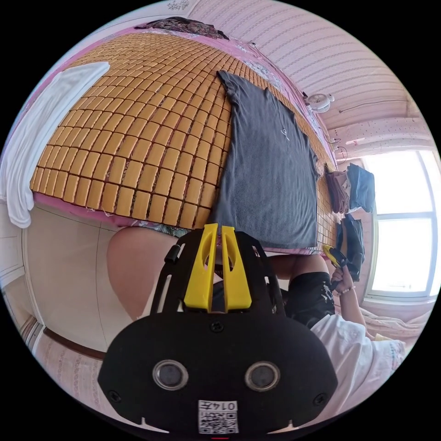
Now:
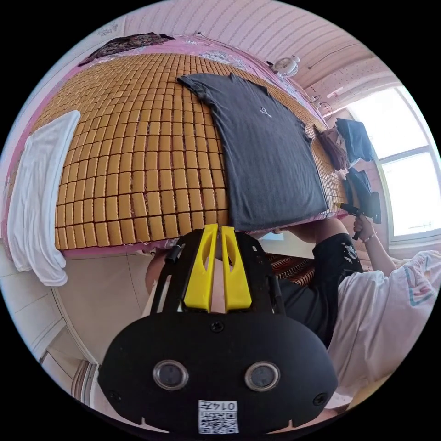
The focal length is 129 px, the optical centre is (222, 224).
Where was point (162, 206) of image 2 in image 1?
[140, 180]
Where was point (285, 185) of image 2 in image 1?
[281, 208]
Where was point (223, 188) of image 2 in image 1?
[213, 185]
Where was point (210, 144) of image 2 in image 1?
[217, 138]
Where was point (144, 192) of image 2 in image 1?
[128, 159]
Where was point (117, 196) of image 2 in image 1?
[100, 154]
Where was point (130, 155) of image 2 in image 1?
[132, 120]
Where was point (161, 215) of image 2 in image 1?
[135, 189]
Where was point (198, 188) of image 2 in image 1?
[186, 175]
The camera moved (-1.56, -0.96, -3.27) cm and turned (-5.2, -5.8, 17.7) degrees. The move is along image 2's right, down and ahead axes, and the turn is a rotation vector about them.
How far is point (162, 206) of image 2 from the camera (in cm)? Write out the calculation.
In image 1: (140, 180)
Lens distortion: too large to triangulate
Depth ≈ 17.9 cm
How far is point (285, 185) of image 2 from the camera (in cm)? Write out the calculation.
In image 1: (281, 208)
Lens distortion: too large to triangulate
Depth ≈ 29.7 cm
